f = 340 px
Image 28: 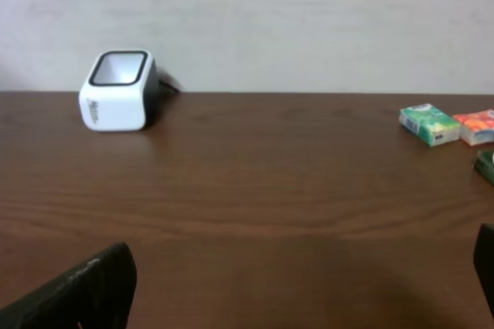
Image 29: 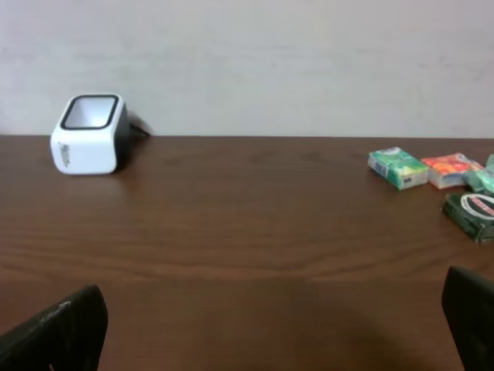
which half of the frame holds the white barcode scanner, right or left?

Left

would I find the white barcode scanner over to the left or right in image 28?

Left

